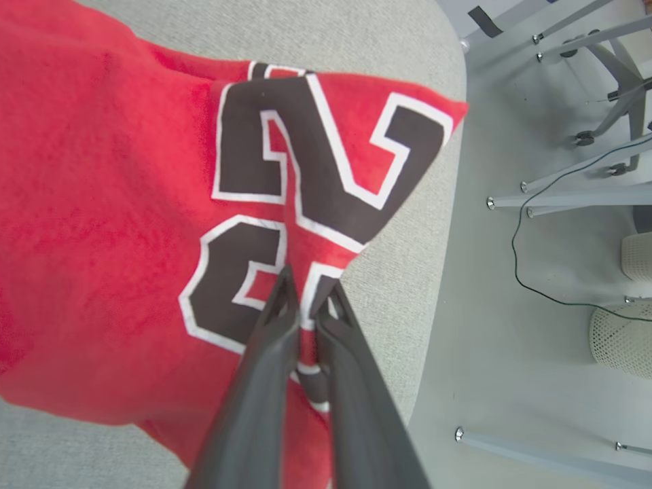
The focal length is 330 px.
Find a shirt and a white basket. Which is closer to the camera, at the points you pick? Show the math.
Shirt: pixel (66, 204), depth: about 11.9 cm
White basket: pixel (632, 336), depth: about 114.4 cm
Compare the depths: 11.9 < 114.4
Closer: shirt
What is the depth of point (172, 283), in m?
0.115
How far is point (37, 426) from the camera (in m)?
0.163
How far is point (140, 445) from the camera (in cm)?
18.7
